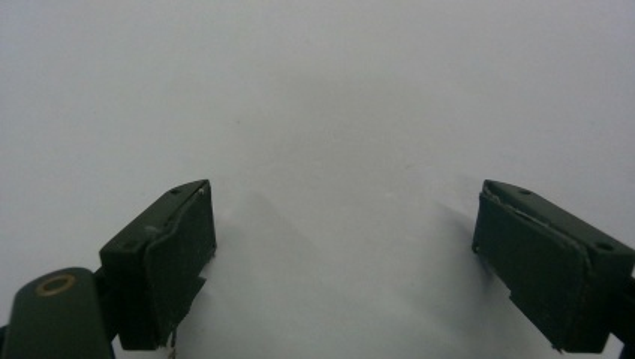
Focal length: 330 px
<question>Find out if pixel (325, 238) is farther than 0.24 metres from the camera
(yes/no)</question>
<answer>no</answer>
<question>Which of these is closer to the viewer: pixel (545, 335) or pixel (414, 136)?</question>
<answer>pixel (545, 335)</answer>
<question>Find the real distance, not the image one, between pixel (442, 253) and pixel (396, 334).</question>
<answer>0.036 metres</answer>
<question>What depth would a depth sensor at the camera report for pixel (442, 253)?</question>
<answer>0.127 metres</answer>
